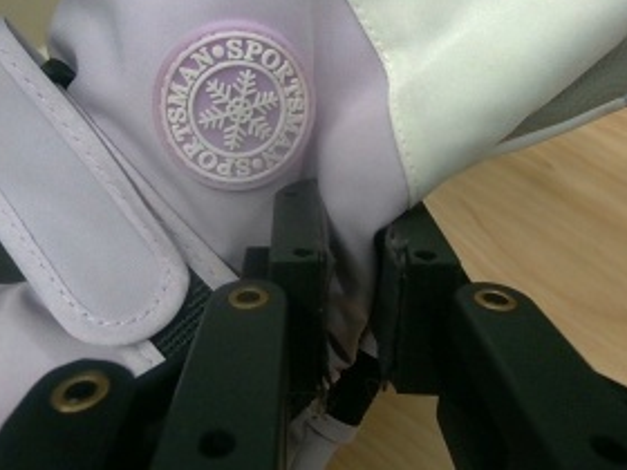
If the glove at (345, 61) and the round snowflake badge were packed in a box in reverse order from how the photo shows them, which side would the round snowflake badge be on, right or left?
Right.
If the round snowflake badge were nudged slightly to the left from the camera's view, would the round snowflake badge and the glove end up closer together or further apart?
Further apart.
